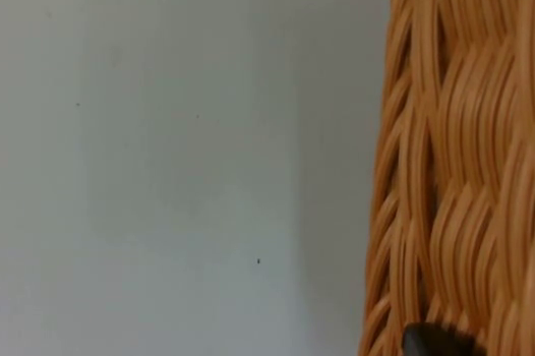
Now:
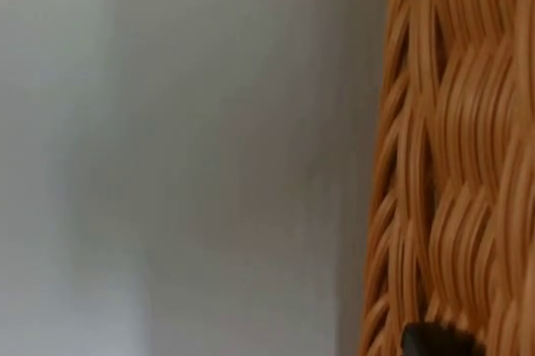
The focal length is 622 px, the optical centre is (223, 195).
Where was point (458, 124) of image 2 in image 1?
moved
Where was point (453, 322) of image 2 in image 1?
moved
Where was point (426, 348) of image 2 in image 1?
on the gripper
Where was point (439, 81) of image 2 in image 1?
moved
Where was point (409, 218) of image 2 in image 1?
moved
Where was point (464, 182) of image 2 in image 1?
moved
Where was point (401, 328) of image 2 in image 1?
on the gripper
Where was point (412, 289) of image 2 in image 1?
moved
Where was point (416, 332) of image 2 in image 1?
on the gripper
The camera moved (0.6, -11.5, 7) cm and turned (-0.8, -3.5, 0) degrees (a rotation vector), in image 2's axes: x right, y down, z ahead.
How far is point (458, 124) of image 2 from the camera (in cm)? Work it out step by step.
Match in image 1: it moved, so can't triangulate
Depth ≈ 11.9 cm
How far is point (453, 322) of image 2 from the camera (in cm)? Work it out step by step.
Match in image 1: it moved, so can't triangulate
Depth ≈ 12.3 cm
